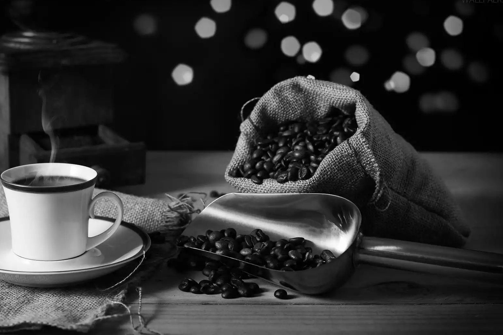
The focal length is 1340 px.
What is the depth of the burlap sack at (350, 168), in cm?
111.0
